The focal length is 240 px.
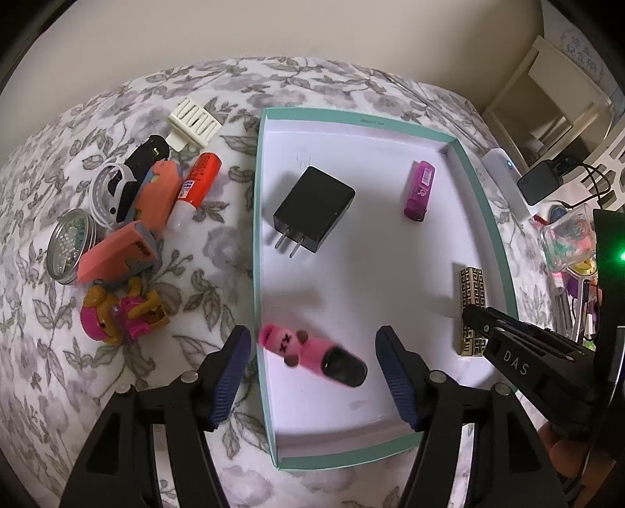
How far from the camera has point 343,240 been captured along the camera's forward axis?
19.0cm

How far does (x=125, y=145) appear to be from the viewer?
0.20 metres

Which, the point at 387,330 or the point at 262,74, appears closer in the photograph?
the point at 387,330

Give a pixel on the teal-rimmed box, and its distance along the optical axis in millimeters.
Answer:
(484, 203), 202 millimeters

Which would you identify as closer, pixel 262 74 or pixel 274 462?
pixel 274 462

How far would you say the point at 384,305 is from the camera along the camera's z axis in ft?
0.59

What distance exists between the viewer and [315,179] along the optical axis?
0.17 metres

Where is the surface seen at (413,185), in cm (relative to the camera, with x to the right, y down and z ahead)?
(10.1, -8.1, 21.1)

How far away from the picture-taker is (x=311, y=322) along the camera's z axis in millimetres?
168

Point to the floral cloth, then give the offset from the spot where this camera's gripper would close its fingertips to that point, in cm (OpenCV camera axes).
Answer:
(195, 289), offset (-8.7, -1.9, 3.5)

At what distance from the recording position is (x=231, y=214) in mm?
187

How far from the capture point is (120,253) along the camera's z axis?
131 millimetres

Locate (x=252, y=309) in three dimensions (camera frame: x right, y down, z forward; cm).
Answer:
(-4.2, 3.0, 16.7)

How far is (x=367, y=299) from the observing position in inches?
7.02

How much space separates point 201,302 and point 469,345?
0.729ft

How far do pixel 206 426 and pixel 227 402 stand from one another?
16 mm

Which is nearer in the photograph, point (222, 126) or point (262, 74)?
point (222, 126)

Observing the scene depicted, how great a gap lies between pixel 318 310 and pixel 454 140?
26.2 centimetres

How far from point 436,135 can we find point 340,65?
217 millimetres
